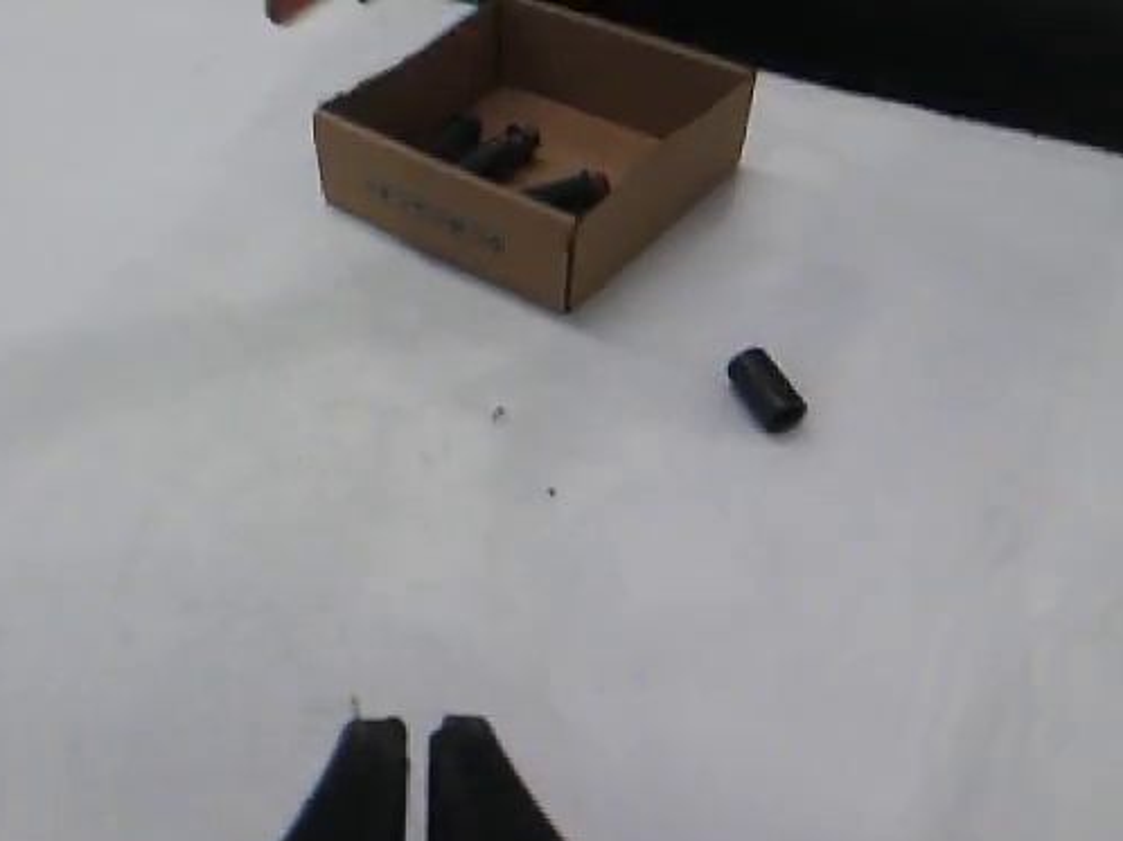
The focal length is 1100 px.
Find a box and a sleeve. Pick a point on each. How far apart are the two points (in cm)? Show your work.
Box: pixel (452, 208), depth ~ 48.7 cm
Sleeve: pixel (765, 391), depth ~ 43.0 cm
Difference across the image ~ 14.8 cm
Depth difference = 48.7 - 43.0 = 5.7 cm
Straight-line distance = sqrt(difference across the image**2 + depth difference**2) = sqrt(14.8**2 + 5.7**2) = 15.9 cm
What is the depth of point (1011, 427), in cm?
43.0
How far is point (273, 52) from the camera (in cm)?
65.5
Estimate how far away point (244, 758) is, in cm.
34.9
